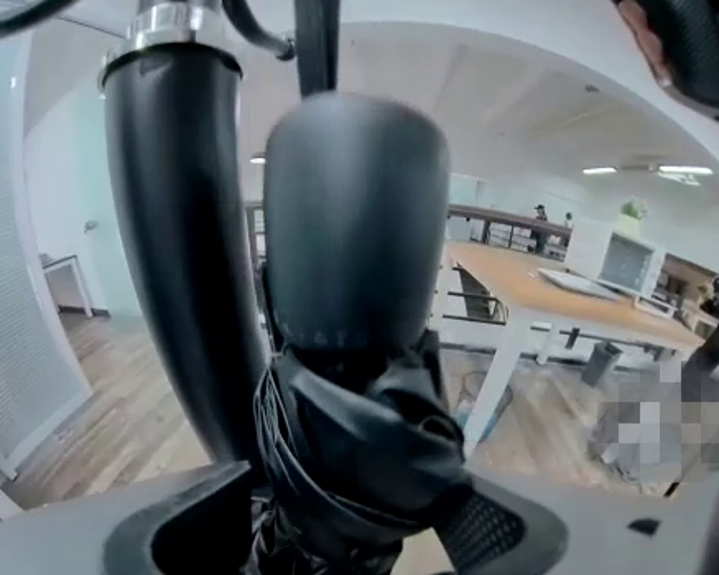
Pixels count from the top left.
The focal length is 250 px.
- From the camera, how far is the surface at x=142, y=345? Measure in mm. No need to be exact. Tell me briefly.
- That's 1570 mm.
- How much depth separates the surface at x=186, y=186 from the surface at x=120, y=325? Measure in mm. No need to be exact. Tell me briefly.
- 1792 mm farther.
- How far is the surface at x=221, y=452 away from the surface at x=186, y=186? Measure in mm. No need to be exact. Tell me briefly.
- Roughly 134 mm in a straight line.
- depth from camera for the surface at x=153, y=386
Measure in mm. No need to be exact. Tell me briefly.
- The camera is 1164 mm from the surface at x=153, y=386.
